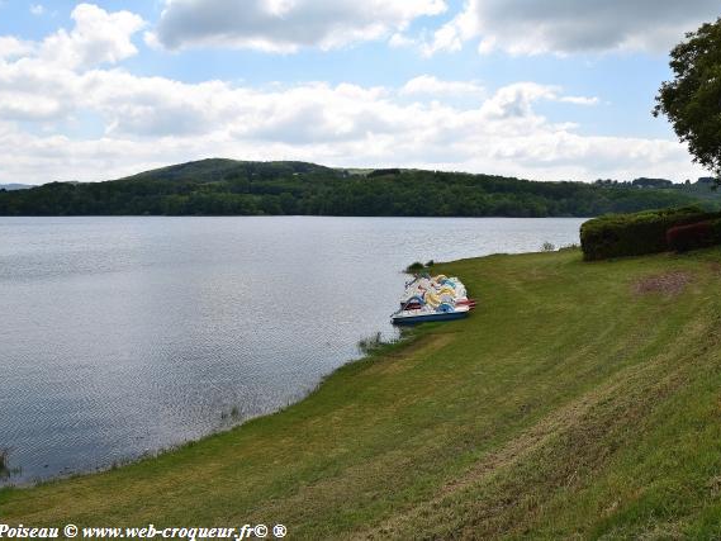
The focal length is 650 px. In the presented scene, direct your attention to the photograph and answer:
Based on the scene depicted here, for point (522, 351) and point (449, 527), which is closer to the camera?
point (449, 527)

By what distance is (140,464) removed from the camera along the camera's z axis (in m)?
22.2

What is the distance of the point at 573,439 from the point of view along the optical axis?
14950 mm

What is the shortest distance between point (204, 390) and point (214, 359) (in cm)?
606

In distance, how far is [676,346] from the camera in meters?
21.8

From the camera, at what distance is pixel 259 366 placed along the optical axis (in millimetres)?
35087

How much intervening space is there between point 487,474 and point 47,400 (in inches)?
915

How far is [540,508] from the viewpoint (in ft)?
37.4

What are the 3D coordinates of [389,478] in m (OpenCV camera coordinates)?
(0.74, 5.27, 16.58)

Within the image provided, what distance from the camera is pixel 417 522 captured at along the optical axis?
13.0 m

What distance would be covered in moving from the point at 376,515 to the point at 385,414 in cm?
948

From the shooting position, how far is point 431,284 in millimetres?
46094

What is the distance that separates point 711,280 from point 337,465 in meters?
24.4

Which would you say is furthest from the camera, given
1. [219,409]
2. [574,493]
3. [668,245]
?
[668,245]

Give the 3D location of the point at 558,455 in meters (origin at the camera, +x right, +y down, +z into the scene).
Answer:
(4.32, 4.04, 14.20)

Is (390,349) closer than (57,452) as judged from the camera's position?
No

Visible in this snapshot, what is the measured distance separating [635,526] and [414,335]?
30.6 metres

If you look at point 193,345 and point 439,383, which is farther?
point 193,345

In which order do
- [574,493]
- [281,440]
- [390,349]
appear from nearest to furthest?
[574,493], [281,440], [390,349]

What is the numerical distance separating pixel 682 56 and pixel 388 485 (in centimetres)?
4442

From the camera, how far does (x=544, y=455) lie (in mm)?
14536

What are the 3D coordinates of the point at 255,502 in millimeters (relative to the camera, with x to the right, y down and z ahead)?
(-2673, 5901, 16698)

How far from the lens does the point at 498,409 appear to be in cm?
2101
